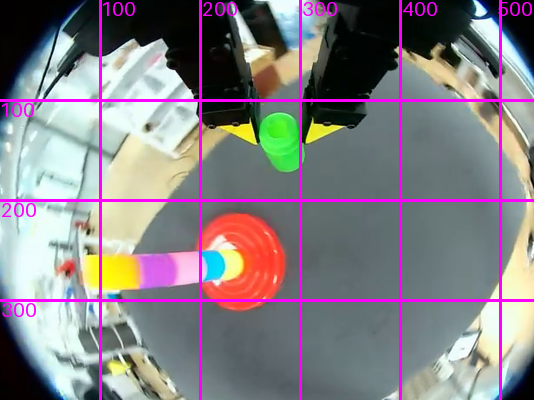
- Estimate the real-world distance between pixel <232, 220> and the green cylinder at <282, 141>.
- 21.8 centimeters.
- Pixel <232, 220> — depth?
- 30.2 centimeters.
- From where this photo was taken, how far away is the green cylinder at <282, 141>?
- 10.6 centimeters.
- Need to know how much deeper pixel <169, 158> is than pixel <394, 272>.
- 120.6 centimeters.
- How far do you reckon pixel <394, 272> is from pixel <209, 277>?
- 27.2 centimeters.
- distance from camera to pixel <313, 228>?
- 27.8 centimeters.
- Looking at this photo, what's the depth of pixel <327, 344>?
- 21.9 centimeters.
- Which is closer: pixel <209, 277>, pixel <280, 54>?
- Pixel <209, 277>.
